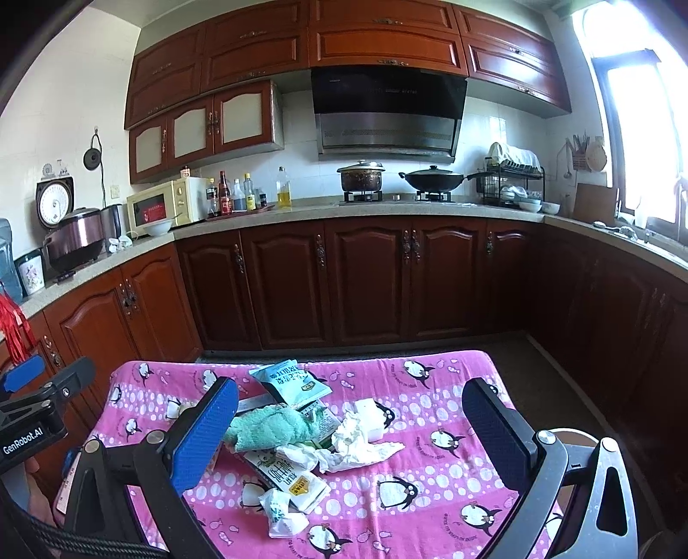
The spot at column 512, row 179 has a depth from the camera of 1.46 m.
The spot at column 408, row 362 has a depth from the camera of 0.47 m.
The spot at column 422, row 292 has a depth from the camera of 1.30 m.
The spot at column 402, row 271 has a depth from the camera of 1.26 m.
